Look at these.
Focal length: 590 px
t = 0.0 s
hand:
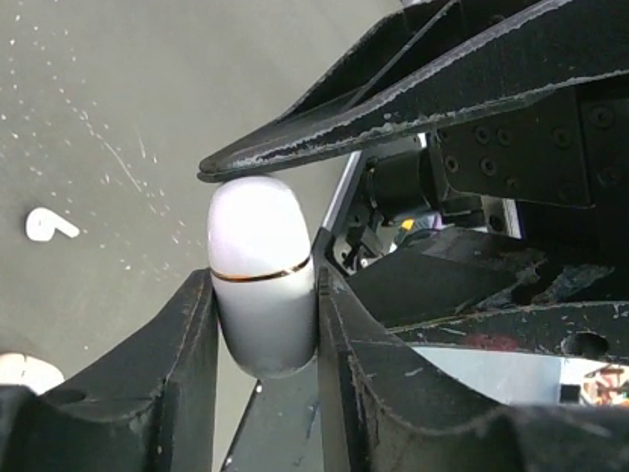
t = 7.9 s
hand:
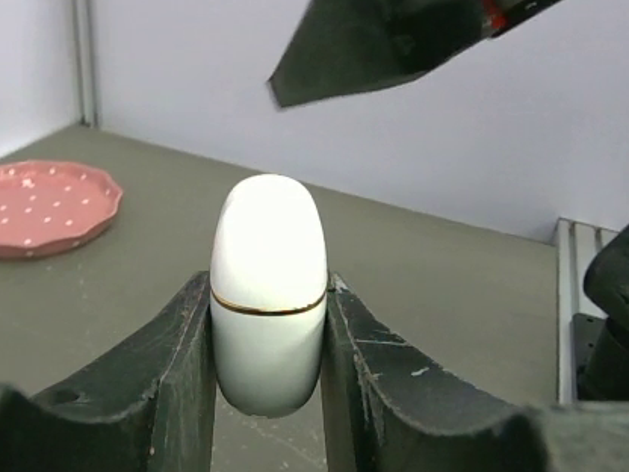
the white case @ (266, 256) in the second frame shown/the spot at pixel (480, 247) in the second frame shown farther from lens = spot at pixel (480, 247) in the second frame shown
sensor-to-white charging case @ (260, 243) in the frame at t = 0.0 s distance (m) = 0.122
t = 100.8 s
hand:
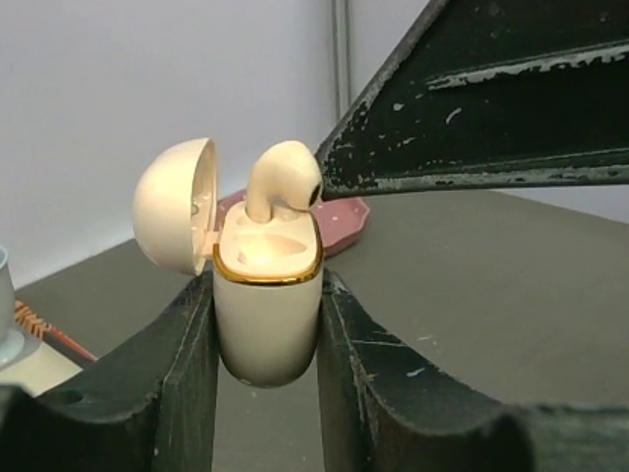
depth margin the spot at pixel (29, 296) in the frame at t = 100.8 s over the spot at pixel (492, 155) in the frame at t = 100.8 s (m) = 0.497
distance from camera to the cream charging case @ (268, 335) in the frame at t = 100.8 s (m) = 0.114
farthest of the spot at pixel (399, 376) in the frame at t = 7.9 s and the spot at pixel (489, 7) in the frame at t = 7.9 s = spot at pixel (489, 7) in the frame at t = 7.9 s
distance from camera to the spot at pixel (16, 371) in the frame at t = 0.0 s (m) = 0.283
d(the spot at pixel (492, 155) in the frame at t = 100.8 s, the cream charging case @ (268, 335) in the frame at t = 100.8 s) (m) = 0.063
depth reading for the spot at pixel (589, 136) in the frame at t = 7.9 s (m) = 0.724
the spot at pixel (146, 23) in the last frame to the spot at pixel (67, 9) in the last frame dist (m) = 0.105
